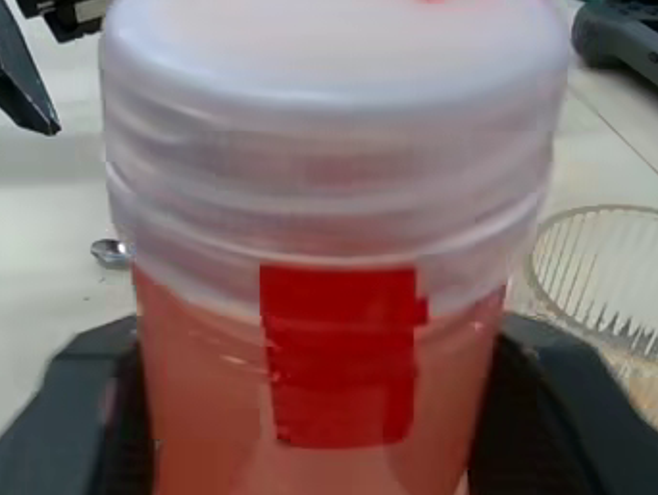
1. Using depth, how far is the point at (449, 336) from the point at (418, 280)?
It's about 1cm.
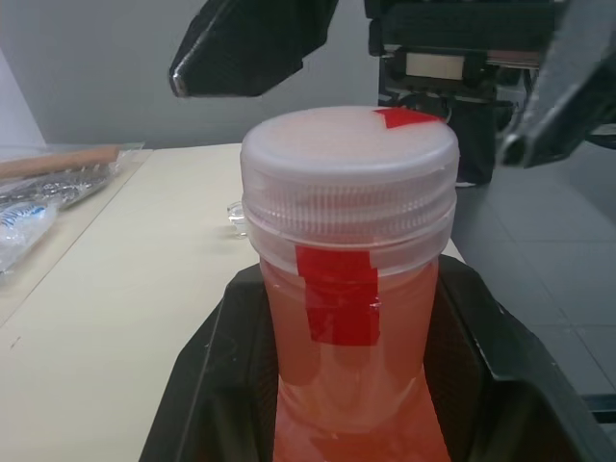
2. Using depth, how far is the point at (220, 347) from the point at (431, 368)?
It's about 4cm.
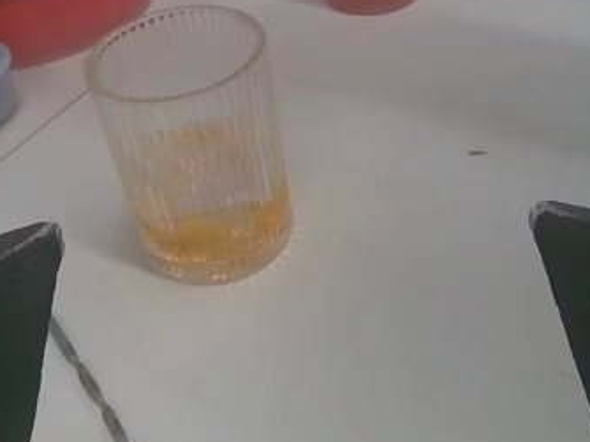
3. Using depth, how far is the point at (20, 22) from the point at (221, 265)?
It's about 24cm.
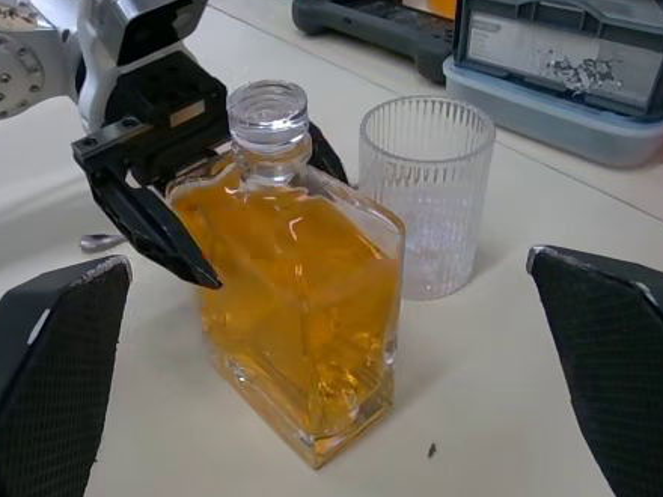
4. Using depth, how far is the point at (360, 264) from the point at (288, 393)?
It's about 7cm.
